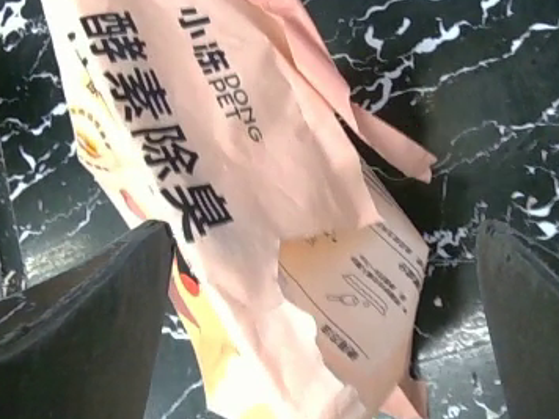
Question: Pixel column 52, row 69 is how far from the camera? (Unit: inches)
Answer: 19.0

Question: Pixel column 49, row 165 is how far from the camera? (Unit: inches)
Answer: 18.8

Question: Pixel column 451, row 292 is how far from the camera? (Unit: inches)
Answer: 13.7

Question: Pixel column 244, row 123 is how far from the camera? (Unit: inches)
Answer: 10.4

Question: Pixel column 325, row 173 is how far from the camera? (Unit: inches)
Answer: 10.8

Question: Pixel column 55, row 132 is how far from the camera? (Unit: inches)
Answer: 18.8

